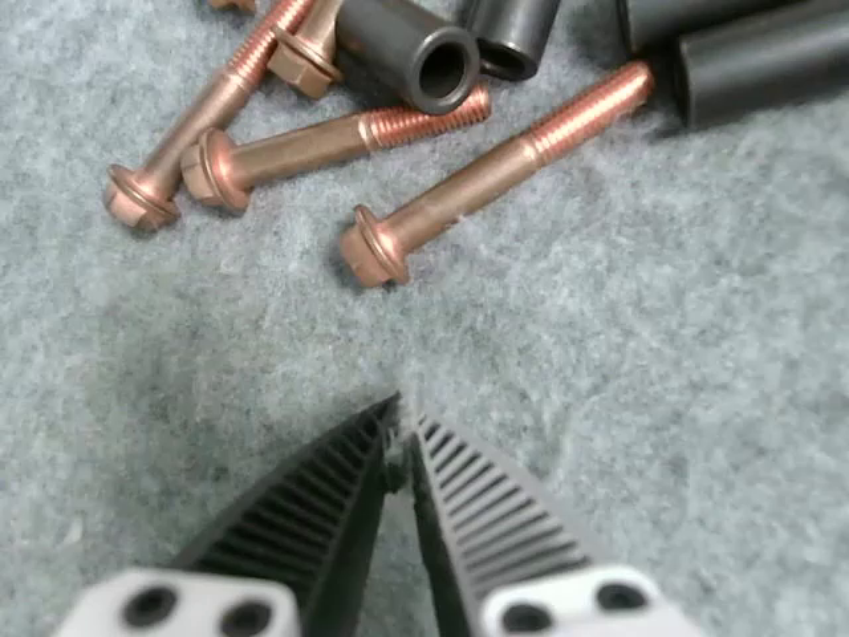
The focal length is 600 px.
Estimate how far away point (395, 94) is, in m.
0.14
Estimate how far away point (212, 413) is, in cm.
14.7
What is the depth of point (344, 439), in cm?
11.2
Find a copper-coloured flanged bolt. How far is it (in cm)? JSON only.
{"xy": [376, 246], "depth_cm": 12.6}
